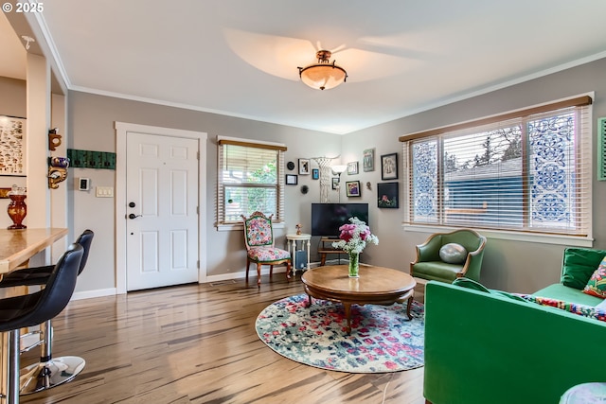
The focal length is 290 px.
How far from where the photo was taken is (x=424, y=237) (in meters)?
4.10

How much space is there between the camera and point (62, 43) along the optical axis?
2.47 metres

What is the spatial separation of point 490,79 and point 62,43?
4.20 meters

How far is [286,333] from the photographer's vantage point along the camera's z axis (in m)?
2.60

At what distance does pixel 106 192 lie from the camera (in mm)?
3613

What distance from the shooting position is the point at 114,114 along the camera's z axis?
12.0ft

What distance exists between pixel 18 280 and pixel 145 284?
213cm

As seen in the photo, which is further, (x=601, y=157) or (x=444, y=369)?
(x=601, y=157)

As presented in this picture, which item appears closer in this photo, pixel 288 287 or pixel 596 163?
pixel 596 163

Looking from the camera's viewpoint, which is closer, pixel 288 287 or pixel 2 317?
pixel 2 317

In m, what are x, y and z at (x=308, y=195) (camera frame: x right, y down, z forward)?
(0.09, -0.12, 5.21)

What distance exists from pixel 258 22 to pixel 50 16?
152 cm

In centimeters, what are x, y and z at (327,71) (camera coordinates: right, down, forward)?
(21, -114, 250)

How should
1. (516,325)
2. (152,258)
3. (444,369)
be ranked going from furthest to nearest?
(152,258) → (444,369) → (516,325)

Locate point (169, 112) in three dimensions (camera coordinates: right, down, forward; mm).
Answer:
(-1852, -1252, 3994)

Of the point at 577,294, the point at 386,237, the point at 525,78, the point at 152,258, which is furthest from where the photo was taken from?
the point at 386,237

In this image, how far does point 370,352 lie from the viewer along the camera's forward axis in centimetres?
229

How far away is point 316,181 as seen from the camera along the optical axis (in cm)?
534

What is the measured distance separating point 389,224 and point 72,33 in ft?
14.2

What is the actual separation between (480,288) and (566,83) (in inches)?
108

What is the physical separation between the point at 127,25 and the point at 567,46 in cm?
370

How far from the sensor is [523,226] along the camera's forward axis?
316cm

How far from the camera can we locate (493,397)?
4.35 feet
